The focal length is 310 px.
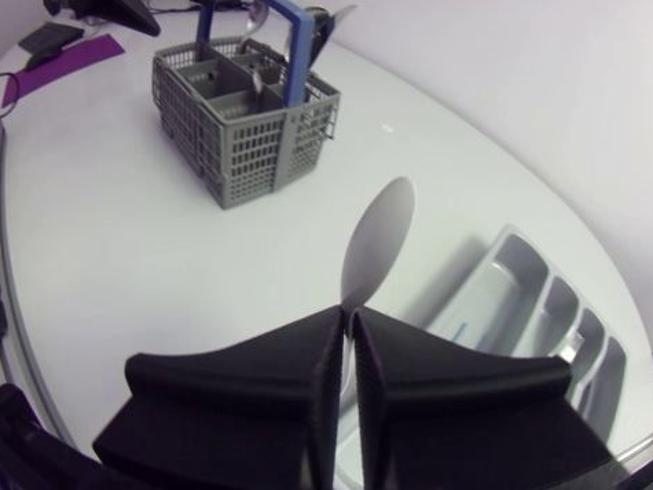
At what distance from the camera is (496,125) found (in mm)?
628

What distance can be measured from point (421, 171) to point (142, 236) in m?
0.406

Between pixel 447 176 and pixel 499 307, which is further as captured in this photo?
pixel 447 176

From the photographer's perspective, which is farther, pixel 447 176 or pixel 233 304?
pixel 447 176

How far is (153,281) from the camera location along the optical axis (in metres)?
0.268

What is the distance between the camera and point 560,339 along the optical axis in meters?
0.287

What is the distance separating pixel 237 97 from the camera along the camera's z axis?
0.290 m

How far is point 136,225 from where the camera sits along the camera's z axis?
29.7 centimetres

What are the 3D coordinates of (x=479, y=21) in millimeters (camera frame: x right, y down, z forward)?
(336, -507, 511)

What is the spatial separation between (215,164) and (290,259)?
0.123m

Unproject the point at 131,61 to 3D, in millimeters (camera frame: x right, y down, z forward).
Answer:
(-450, -398, 509)

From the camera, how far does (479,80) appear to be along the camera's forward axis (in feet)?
1.961

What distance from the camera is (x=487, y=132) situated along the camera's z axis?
654 mm

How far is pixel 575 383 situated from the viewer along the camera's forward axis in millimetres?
266

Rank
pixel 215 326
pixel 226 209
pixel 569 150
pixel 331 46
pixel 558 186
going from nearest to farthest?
pixel 215 326, pixel 226 209, pixel 569 150, pixel 558 186, pixel 331 46

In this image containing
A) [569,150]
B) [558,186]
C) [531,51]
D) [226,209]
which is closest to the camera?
[226,209]

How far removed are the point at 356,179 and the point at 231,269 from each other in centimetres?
21.4

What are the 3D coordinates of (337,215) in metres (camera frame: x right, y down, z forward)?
(0.013, -0.035, 0.373)

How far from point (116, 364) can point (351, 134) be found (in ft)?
1.492

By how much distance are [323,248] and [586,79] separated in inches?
25.54

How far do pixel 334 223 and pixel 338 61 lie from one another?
21.53 inches

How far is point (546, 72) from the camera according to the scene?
473mm
